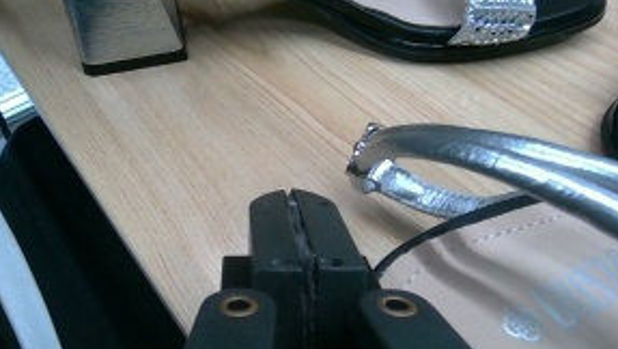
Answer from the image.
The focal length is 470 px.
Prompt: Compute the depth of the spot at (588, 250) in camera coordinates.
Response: 14.6 cm.

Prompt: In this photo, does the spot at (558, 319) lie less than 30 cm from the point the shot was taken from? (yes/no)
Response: Yes.

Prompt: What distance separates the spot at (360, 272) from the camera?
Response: 7.9 cm.

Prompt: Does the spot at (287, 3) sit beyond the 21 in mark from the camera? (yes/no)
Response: No.

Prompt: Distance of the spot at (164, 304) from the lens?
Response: 14.7 cm.

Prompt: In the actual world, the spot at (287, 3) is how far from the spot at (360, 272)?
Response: 20.0 cm.

